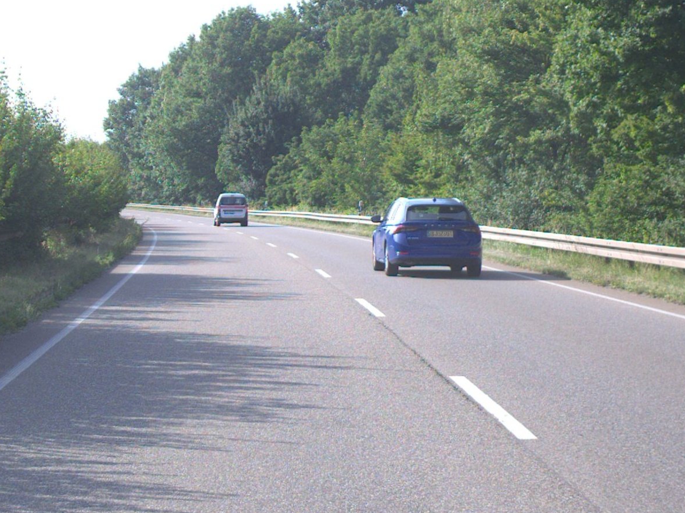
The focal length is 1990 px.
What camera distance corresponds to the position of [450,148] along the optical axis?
71.0m

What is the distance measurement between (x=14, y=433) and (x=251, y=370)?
15.4 ft

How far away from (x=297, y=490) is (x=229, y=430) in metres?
2.50

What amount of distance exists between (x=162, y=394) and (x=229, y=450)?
3204 millimetres

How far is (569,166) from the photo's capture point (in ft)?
190

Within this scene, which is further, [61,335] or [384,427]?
[61,335]

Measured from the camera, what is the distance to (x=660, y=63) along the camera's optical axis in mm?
38236

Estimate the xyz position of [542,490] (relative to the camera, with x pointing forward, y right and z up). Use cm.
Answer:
(1040, 104, -120)

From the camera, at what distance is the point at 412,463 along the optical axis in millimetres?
11367

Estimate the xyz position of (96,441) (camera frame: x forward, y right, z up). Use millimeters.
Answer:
(12210, -1515, -1132)

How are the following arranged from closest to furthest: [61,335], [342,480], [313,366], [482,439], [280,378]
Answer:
[342,480]
[482,439]
[280,378]
[313,366]
[61,335]

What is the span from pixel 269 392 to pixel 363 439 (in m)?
2.81

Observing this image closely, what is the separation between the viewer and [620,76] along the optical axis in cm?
3907

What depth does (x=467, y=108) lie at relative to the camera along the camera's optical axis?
66872 millimetres

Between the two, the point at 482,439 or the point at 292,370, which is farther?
the point at 292,370

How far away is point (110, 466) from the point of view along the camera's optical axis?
11.1 m

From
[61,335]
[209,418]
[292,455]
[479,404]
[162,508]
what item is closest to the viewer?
[162,508]

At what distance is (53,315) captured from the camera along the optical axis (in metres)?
23.9

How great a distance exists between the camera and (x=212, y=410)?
13.9m

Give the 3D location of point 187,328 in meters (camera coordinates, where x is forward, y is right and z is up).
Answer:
(21.86, -1.71, -0.80)

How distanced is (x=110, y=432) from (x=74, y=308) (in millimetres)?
13313

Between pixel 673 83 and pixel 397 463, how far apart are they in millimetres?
28031

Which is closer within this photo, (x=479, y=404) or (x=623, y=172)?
(x=479, y=404)
